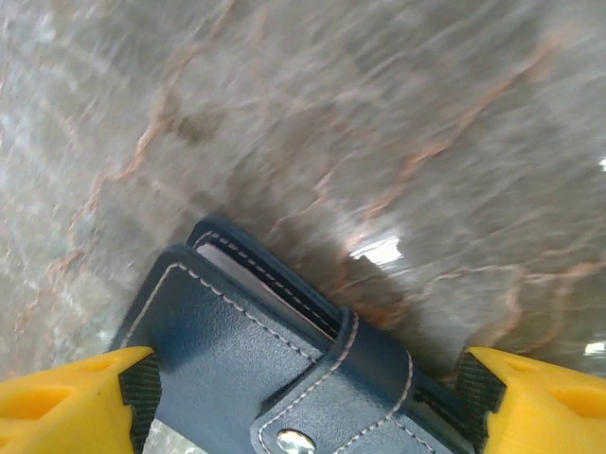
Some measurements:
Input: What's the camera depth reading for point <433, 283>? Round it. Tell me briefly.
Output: Looks like 8 centimetres.
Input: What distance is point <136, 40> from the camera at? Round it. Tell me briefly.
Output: 8 centimetres.
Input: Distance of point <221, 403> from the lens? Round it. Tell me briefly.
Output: The camera is 10 centimetres from point <221, 403>.
